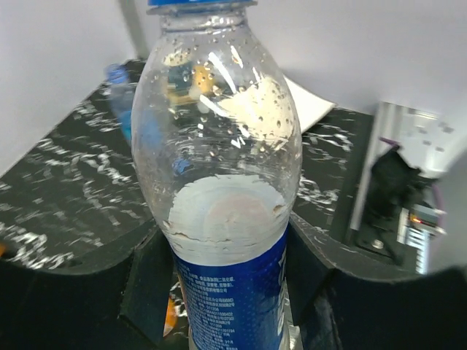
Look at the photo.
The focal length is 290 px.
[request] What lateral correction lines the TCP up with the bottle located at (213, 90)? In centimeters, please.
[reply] left: 0.4
